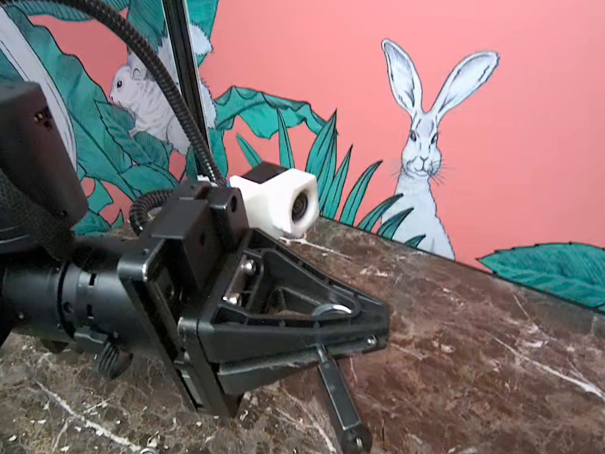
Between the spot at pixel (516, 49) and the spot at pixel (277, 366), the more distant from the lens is the spot at pixel (516, 49).
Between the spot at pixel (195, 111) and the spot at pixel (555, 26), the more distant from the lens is the spot at pixel (195, 111).
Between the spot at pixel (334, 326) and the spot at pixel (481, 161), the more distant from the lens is the spot at pixel (481, 161).
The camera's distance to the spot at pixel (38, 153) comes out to seventeen centimetres.
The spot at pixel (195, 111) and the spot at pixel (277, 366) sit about eighty-four centimetres from each other.
